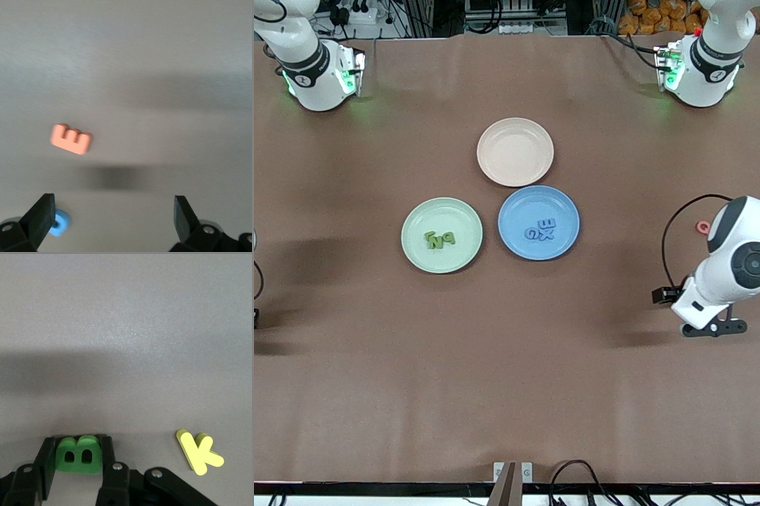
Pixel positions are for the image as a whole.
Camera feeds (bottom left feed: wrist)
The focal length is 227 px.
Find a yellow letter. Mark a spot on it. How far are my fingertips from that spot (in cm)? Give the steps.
Where the fingertips would meet: pixel (77, 449), depth ≈ 16.4 cm
Yellow letter: pixel (199, 452), depth ≈ 15.5 cm
Forward = object depth − fingertip depth = 15.5 − 16.4 = -0.9 cm
Right of the fingertips ≈ 8.5 cm
Down from the fingertips ≈ 0.0 cm
Total distance = √(forward² + right² + down²) = √((-0.9)² + 8.5² + 0.0²) = 8.5 cm
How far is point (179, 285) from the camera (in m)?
0.157
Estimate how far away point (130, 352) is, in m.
0.157
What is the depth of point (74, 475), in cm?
15.9
